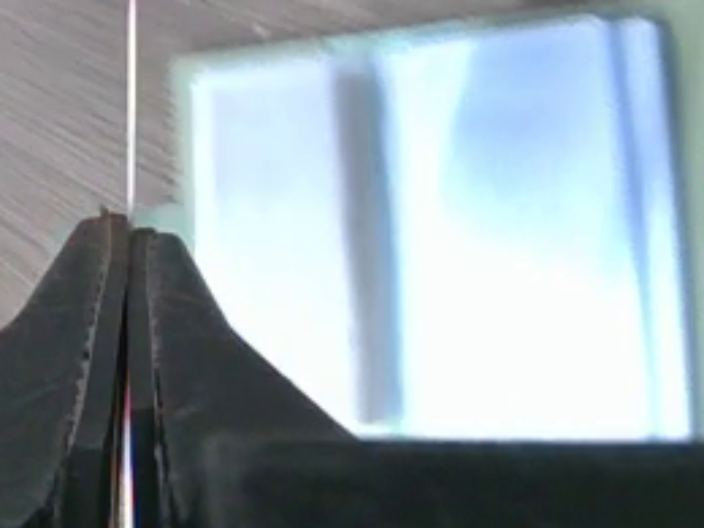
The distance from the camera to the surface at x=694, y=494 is 1.4 in.
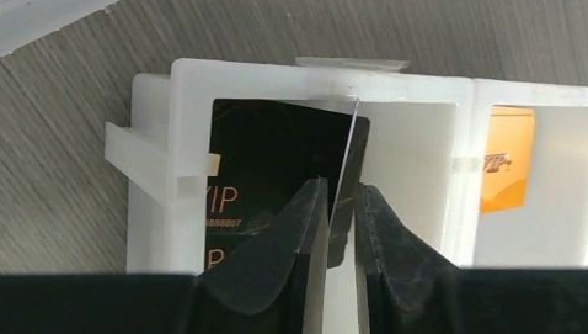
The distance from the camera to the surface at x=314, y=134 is 8.8 in.
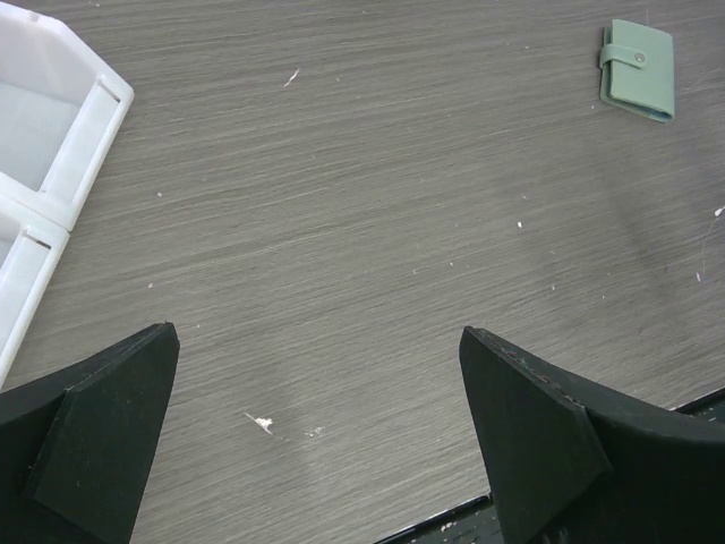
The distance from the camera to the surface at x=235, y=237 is 14.6 in.
